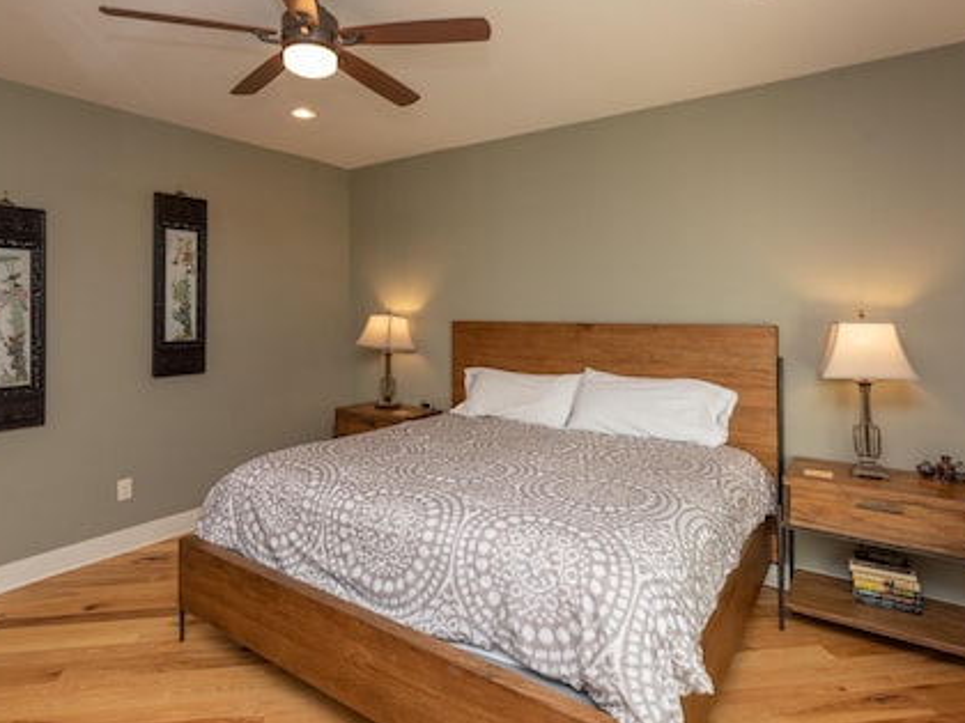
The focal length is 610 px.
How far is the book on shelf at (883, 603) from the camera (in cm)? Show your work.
Endpoints: (852, 597), (923, 606)
Actual span ≈ 29.8 cm
Span in pixels = √((923 − 852)² + (606 − 597)²) = 72 px
Depth = focal length × actual span / span in pixels = 610 × 29.8 / 72 = 252.5 cm
